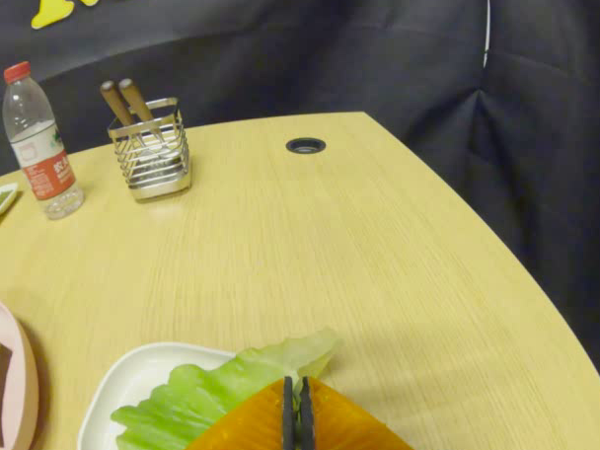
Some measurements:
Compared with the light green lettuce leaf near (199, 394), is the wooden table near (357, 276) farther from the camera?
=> yes
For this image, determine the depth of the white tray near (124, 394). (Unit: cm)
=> 15.4 centimeters.
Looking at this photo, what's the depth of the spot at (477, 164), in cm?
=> About 73.8 centimeters from the camera.
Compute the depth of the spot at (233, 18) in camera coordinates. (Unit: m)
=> The depth is 0.509 meters.
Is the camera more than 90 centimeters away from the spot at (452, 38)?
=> no
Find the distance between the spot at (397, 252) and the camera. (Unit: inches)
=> It's about 10.7 inches away.
